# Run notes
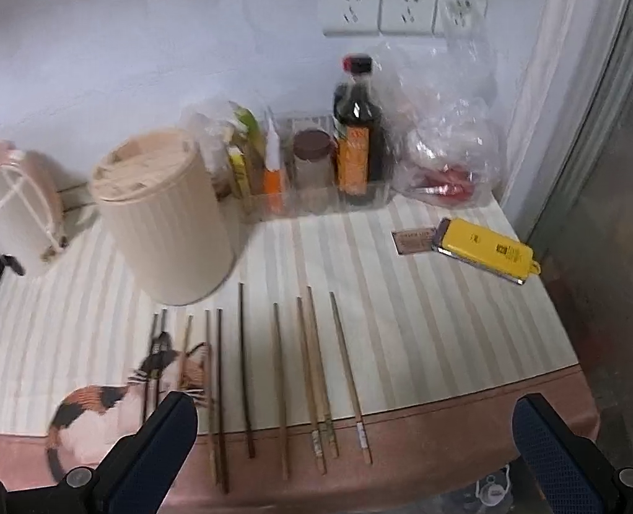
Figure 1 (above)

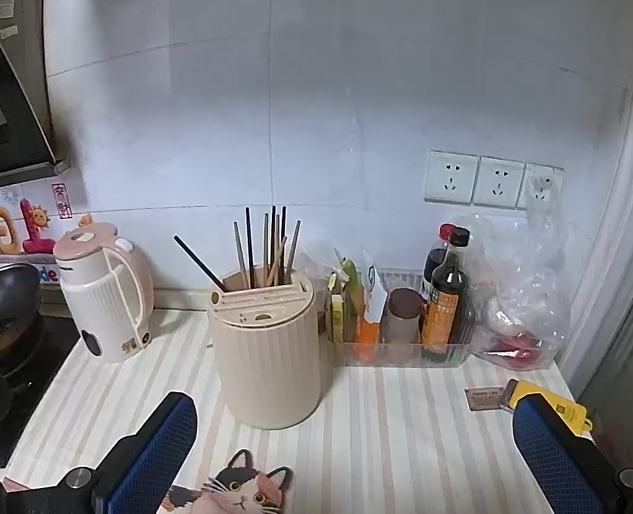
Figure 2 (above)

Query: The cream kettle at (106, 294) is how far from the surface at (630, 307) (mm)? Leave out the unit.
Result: 983
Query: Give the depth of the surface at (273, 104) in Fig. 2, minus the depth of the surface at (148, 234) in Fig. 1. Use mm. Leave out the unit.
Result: 132
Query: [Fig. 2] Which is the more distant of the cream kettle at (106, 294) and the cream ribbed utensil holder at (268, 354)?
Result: cream kettle
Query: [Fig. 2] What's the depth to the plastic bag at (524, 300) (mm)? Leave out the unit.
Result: 615
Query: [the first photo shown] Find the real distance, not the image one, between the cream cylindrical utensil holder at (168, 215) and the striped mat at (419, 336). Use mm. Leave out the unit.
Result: 369
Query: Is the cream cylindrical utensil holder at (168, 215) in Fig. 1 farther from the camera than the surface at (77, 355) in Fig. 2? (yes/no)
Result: No
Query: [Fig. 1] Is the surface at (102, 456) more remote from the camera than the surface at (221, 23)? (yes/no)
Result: No
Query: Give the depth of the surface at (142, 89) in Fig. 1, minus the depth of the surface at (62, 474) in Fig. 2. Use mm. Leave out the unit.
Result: 150
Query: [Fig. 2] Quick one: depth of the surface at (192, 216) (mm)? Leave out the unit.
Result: 688
